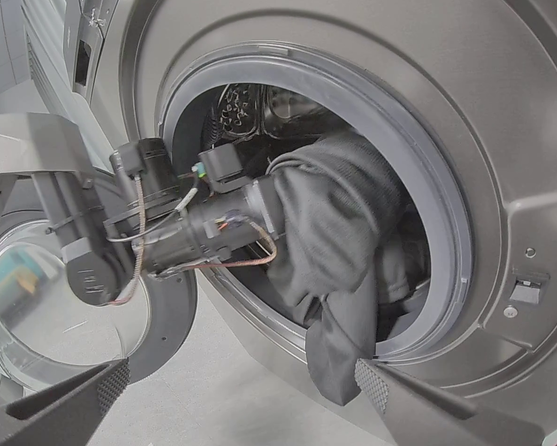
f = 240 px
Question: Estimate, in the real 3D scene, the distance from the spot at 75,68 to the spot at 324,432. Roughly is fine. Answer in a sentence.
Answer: It's about 78 cm.

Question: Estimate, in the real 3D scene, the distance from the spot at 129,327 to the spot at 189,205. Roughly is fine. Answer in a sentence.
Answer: It's about 31 cm.

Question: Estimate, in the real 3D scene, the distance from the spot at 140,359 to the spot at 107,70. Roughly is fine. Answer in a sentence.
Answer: It's about 48 cm.

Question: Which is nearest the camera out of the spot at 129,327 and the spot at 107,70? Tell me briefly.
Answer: The spot at 107,70, it seems.

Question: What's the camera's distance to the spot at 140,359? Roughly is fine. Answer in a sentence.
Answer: I'd say 37 cm.

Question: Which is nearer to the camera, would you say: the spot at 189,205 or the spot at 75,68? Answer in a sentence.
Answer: The spot at 189,205 is in front.

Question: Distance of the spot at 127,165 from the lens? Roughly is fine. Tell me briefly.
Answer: Roughly 17 cm.

